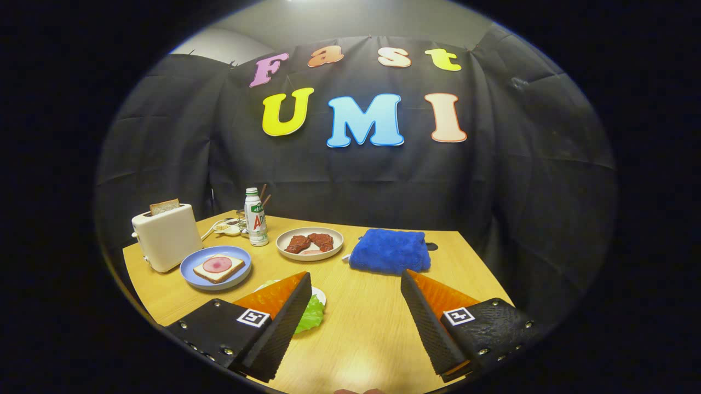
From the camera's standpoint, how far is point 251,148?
0.72m

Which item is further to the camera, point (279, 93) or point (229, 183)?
point (229, 183)

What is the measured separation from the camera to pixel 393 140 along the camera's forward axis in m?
0.58

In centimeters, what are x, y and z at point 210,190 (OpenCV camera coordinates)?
(-88.6, -9.4, 82.4)

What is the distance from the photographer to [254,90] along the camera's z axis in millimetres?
572

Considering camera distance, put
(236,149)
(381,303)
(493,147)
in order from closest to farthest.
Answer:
(381,303)
(493,147)
(236,149)

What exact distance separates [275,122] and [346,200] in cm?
50.7

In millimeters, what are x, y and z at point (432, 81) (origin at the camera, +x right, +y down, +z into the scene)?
(256, -467, 416)

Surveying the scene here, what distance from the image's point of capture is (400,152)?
0.59 metres

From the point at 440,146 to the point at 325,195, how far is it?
47.7 centimetres

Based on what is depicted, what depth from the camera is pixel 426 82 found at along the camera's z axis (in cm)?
42.5

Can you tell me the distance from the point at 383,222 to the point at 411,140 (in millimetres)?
356

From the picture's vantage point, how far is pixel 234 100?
0.62 meters

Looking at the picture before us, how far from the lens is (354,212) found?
67.3cm

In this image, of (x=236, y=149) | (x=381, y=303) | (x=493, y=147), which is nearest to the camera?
(x=381, y=303)

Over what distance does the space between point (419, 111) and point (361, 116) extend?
20.7 centimetres

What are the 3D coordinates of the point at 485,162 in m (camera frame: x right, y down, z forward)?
(0.477, -0.177, 0.517)

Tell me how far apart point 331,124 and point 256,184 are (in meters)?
0.47

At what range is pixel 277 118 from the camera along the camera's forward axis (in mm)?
641

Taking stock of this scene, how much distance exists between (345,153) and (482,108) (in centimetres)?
55.0

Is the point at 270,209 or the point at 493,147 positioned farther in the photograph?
the point at 270,209

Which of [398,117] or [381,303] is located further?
[398,117]

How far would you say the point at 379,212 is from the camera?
0.65 metres
